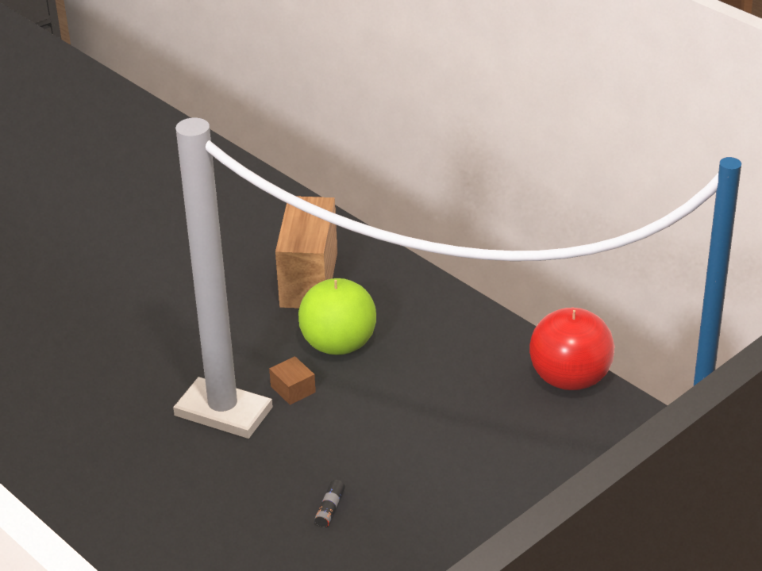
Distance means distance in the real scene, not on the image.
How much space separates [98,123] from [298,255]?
0.469 m

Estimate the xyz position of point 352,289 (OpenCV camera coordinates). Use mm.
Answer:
(-30, 4, 1743)

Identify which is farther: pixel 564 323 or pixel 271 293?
pixel 271 293

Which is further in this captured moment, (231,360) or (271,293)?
(271,293)

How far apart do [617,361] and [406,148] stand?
0.436 m

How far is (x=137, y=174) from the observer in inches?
80.53

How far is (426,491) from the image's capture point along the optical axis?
161.4 cm

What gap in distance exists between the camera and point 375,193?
8.407 ft

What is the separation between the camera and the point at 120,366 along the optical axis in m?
1.767

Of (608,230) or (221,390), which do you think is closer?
(221,390)

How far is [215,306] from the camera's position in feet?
5.269

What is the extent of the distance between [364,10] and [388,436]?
34.80 inches

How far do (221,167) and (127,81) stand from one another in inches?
9.72

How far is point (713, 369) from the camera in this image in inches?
55.06

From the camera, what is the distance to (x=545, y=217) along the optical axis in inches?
90.09

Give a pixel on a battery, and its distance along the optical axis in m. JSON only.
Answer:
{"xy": [329, 503], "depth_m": 1.585}

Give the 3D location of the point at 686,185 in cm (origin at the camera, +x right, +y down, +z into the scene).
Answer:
(36.9, -12.1, 206.2)

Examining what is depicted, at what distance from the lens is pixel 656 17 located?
197.4 cm
